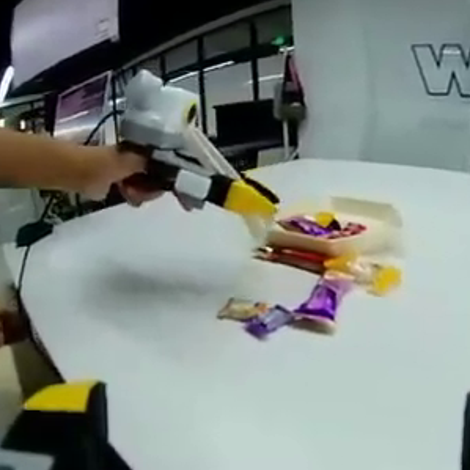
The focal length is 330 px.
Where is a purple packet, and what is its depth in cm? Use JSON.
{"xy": [277, 316], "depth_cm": 27.7}
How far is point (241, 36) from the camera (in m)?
3.420
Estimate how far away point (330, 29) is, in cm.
233.9
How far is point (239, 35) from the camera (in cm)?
341.9
